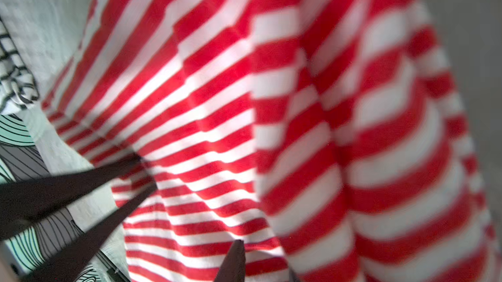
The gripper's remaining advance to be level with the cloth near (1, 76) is 197 mm.
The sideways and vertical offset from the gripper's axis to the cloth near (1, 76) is 310 mm to the left and 18 mm up.
